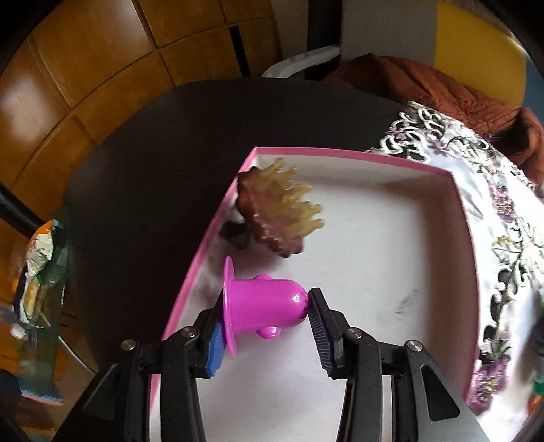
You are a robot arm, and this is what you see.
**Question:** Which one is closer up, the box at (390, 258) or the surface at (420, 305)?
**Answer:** Between the box at (390, 258) and the surface at (420, 305), the one closer to the camera is the surface at (420, 305).

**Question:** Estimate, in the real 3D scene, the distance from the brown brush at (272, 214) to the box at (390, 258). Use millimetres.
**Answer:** Going straight from the brown brush at (272, 214) to the box at (390, 258) covers 92 mm.

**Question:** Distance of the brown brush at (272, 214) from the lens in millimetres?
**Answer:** The camera is separated from the brown brush at (272, 214) by 116 mm.

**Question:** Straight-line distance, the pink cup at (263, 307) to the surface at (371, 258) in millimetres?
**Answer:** The direct distance between the pink cup at (263, 307) and the surface at (371, 258) works out to 86 mm.

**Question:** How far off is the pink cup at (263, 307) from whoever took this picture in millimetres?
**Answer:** The camera is separated from the pink cup at (263, 307) by 103 mm.

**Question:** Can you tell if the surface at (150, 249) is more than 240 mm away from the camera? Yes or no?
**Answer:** no

